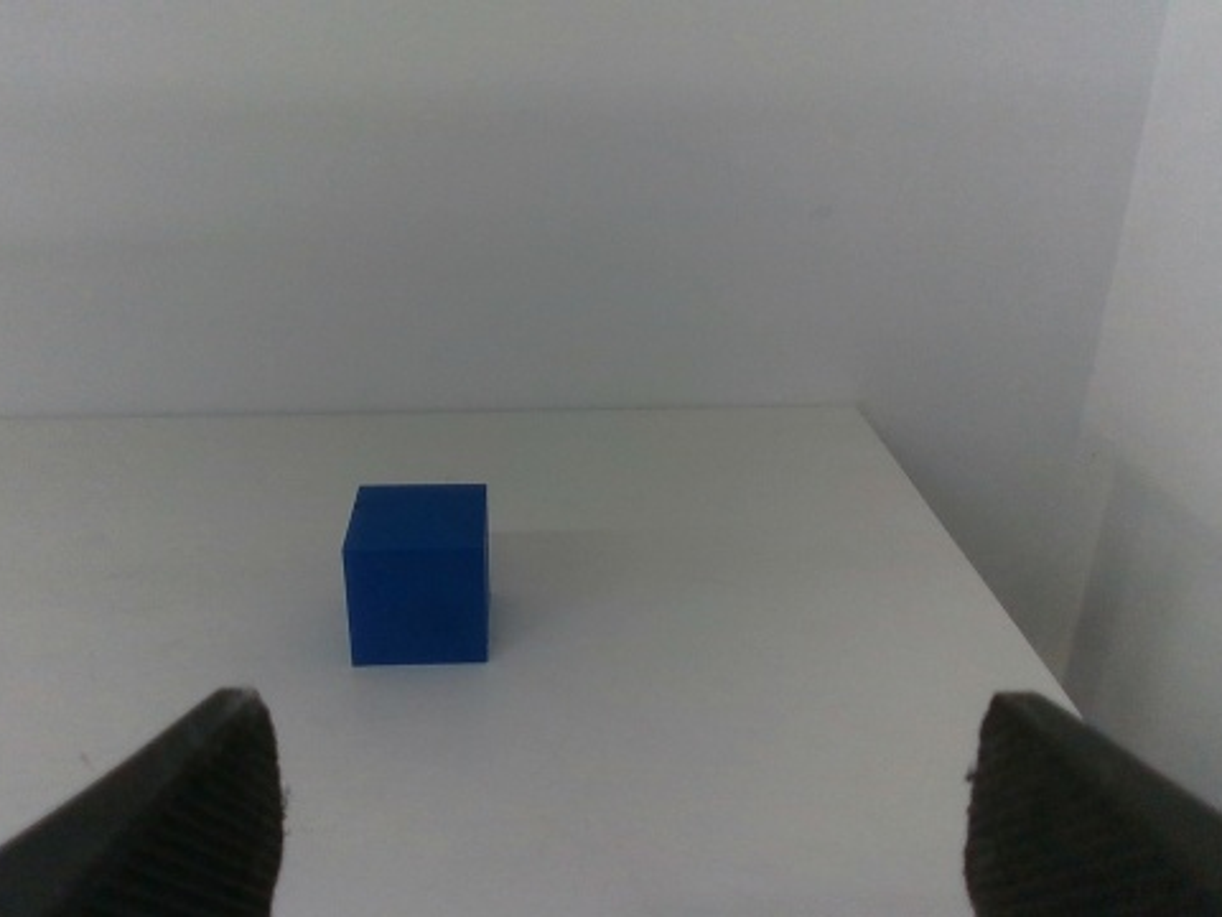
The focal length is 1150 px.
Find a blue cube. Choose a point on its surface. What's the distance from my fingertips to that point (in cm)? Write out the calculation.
Where the fingertips would meet: at (624, 775), depth ≈ 11.9 cm
Blue cube: at (413, 543), depth ≈ 40.7 cm
Ahead = object depth - fingertip depth = 40.7 - 11.9 = 28.8 cm
Right of the fingertips ≈ -5.7 cm
Down from the fingertips ≈ -0.4 cm
Straight-line distance = sqrt(ahead^2 + right^2 + down^2) = sqrt(28.8^2 + (-5.7)^2 + (-0.4)^2) = 29.4 cm
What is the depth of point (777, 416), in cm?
65.4
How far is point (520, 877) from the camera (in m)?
0.329
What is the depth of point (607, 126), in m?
0.597
